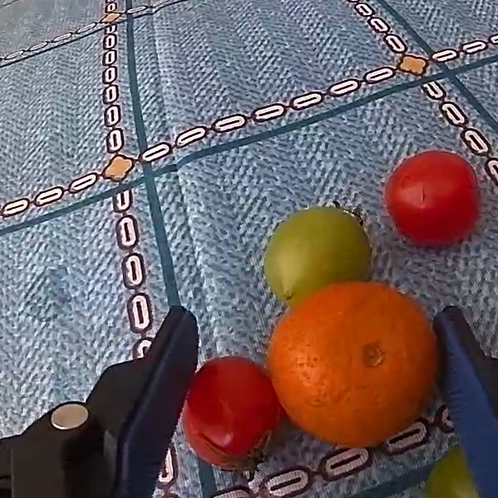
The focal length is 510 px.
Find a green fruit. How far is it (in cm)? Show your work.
Location: (318, 247)
Opposite edges: (264, 269), (365, 233)
Apparent size = sqrt((365 - 264)^2 + (269 - 233)^2) = 107 px
Real size: about 2.8 cm
Distance = focal length * real size / apparent size = 510 * 2.8 / 107 = 13.3 cm
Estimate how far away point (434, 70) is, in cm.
20.4
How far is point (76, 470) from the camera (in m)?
0.06
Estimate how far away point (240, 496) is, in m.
0.11
